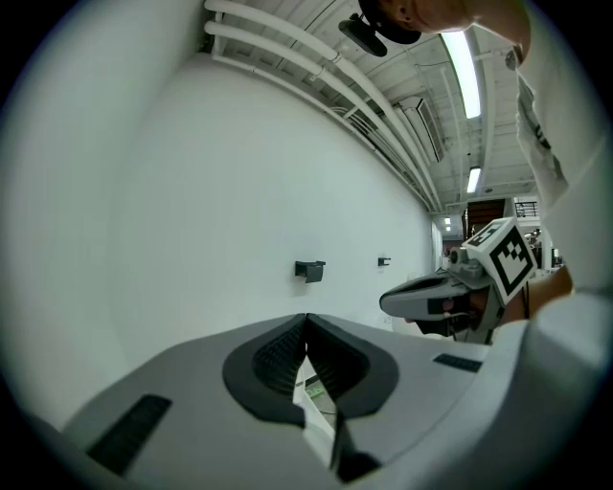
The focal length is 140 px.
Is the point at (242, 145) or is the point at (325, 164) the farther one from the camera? point at (325, 164)
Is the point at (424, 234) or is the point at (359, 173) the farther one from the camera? point at (424, 234)
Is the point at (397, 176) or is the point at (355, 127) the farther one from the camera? point at (397, 176)
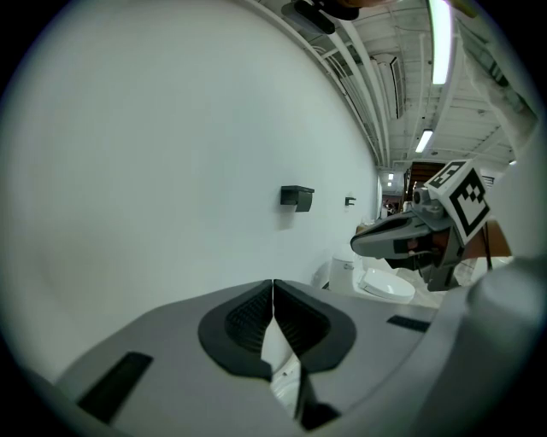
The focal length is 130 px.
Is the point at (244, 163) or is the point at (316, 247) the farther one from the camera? point at (316, 247)
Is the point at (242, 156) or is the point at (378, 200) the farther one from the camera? point at (378, 200)
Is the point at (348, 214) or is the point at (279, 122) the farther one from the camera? point at (348, 214)
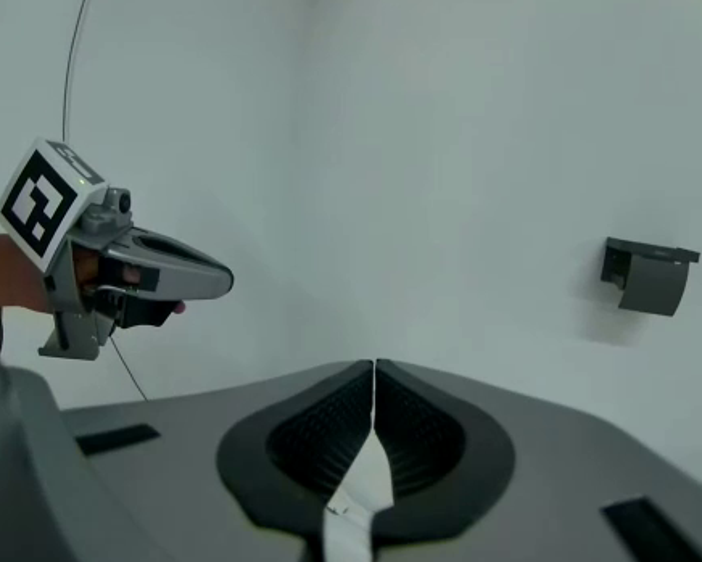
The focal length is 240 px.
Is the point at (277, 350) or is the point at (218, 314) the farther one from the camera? point at (277, 350)
